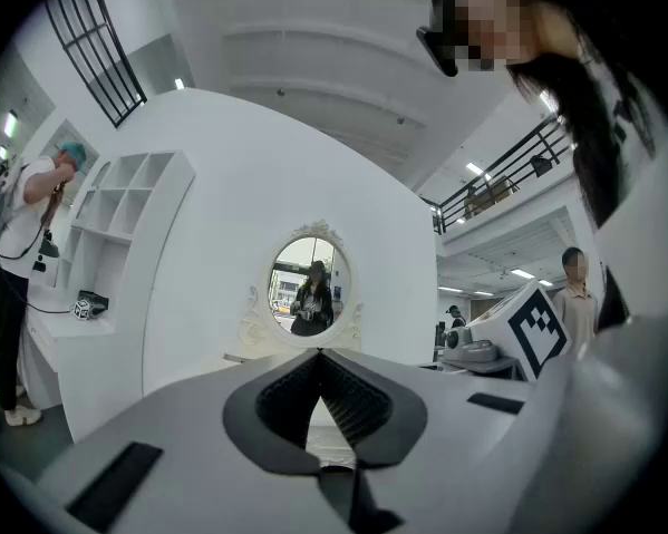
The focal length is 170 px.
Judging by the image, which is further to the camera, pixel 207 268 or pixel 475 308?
pixel 475 308

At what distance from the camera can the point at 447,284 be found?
14.860ft

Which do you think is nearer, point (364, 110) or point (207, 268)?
point (207, 268)

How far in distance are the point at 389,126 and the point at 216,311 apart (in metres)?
5.388

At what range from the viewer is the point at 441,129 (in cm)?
321.5

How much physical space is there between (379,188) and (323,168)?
453 mm

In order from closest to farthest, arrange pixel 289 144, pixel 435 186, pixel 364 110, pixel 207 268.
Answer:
pixel 207 268 < pixel 289 144 < pixel 364 110 < pixel 435 186

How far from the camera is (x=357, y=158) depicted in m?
1.249

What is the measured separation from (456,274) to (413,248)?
4.093 metres

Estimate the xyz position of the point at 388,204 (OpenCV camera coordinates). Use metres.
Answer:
(0.413, -0.467, 1.188)

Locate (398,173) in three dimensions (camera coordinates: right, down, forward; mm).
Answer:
(2162, -3072, 4938)

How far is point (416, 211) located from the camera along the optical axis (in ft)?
4.102

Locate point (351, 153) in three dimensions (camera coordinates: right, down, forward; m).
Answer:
(0.162, -0.961, 1.253)

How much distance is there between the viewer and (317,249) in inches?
38.60

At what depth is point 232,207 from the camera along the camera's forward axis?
36.76 inches

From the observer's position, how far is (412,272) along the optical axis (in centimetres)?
108.9

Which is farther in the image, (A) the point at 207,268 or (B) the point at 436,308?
(B) the point at 436,308

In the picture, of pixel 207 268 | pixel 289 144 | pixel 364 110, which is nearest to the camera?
pixel 207 268

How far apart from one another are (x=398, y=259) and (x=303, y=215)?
68.2cm

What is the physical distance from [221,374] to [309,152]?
4.796 feet

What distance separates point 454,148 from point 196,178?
5093 millimetres

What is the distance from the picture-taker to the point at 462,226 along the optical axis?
2825 millimetres

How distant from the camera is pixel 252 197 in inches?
38.44
